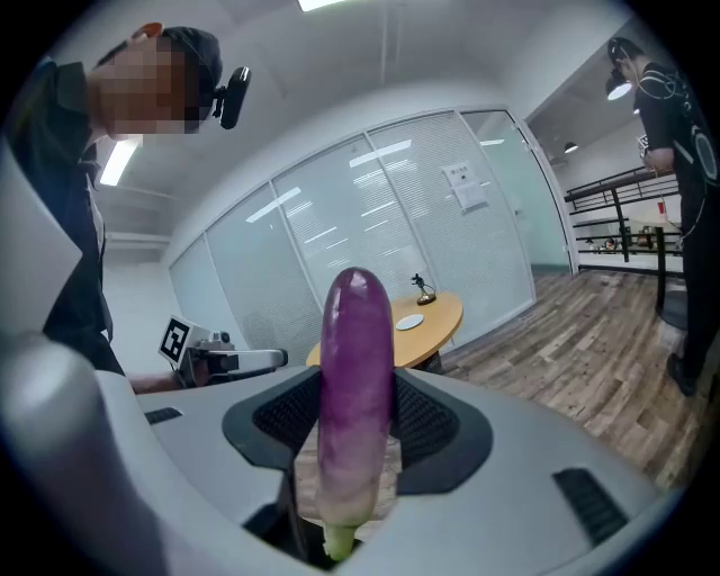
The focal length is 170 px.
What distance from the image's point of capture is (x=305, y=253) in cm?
161.2

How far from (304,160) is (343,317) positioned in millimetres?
2002

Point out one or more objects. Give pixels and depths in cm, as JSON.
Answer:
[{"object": "eggplant", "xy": [354, 384], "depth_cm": 8.6}, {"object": "table", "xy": [439, 321], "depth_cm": 75.3}]

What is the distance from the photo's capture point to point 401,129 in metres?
1.39

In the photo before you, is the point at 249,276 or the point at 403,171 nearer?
the point at 403,171

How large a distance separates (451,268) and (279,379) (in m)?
1.72

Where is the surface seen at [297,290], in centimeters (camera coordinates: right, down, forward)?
(-63.4, 5.4, 165.7)

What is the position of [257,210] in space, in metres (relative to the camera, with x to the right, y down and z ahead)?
(-1.128, -0.817, 1.603)

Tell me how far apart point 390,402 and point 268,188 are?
2.12 meters

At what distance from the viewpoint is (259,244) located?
164.0cm

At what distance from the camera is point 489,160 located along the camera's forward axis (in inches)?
51.83

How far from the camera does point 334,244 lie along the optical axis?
1.58 m

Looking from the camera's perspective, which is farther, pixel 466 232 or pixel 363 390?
pixel 466 232

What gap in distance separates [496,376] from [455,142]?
2249 mm

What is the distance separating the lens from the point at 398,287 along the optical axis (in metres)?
1.57

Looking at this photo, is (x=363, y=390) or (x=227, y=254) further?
(x=227, y=254)

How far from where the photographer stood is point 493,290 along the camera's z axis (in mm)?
1497

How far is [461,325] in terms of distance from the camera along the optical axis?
61.63 inches
